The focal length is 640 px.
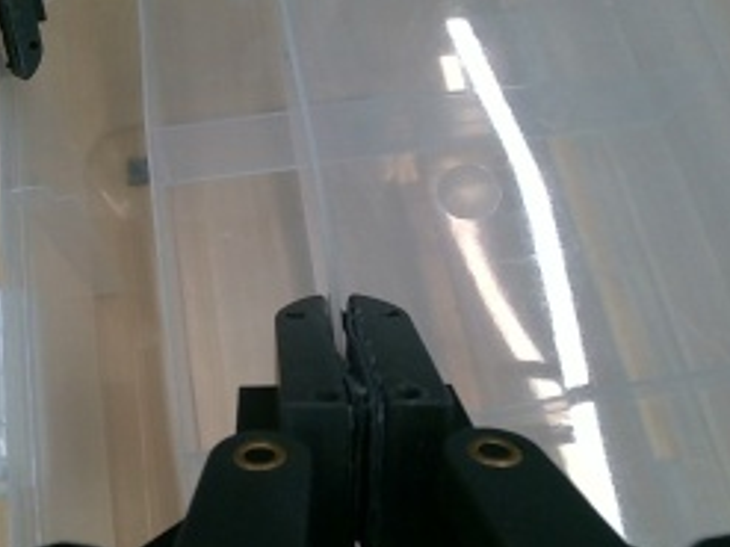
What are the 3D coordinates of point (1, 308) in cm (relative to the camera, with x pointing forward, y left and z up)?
(19.0, 11.5, -1.1)

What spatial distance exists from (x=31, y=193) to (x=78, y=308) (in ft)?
0.271

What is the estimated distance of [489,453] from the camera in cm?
7.3

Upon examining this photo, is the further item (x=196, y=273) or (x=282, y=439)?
(x=196, y=273)

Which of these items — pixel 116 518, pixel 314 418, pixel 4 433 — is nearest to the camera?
pixel 314 418

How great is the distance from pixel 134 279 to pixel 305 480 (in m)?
0.261

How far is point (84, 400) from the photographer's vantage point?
27.6cm

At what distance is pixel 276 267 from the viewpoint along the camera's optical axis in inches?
12.46

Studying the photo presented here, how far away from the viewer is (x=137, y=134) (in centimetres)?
33.2

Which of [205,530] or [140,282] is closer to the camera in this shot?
[205,530]

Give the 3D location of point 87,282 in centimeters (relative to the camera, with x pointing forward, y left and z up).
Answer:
(29.7, 13.4, -0.4)

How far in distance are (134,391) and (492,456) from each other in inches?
9.61

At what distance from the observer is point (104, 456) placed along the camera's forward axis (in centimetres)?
27.0

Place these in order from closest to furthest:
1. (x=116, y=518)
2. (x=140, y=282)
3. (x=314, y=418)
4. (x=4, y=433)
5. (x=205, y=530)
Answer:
(x=205, y=530) < (x=314, y=418) < (x=4, y=433) < (x=116, y=518) < (x=140, y=282)

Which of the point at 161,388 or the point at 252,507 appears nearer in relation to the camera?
the point at 252,507

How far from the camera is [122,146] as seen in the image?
328mm

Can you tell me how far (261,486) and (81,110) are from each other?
0.323 meters

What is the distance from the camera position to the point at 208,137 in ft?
1.098

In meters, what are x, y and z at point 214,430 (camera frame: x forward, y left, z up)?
(0.284, 0.069, -0.071)

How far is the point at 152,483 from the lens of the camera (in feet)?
0.885

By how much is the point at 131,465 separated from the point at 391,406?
23.1cm

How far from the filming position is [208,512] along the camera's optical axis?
5.9cm

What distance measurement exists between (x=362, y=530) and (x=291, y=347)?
1.06 inches
